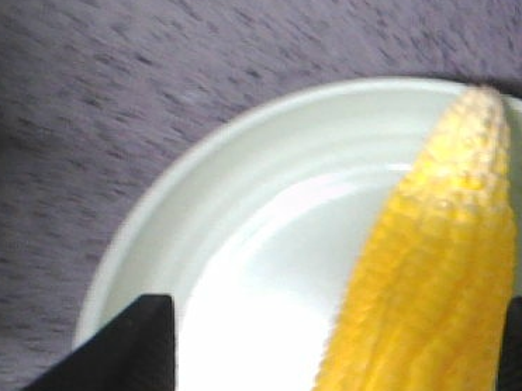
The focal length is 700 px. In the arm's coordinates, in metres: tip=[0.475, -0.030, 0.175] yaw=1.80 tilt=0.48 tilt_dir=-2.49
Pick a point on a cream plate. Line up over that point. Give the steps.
Cream plate: at (251, 231)
Where the gripper would land: (391, 303)
Error right in the picture ≈ -0.052 m
Error up in the picture ≈ 0.017 m
Picture right, in the arm's axes = (cos(yaw), sin(yaw)) = (cos(1.80), sin(1.80)) = (-0.227, 0.974)
Picture up, in the arm's axes = (-sin(yaw), cos(yaw)) = (-0.974, -0.227)
Move = error right × picture right + error up × picture up = -0.052 × (-0.227, 0.974) + 0.017 × (-0.974, -0.227) = (-0.005, -0.055) m
Goal = tip + move = (0.475, -0.030) + (-0.005, -0.055) = (0.470, -0.085) m
Distance to move = √((-0.005)² + (-0.055)²) = 0.055 m
Already lined up (within 0.02 m)? 0.055 ≥ 0.02, so no
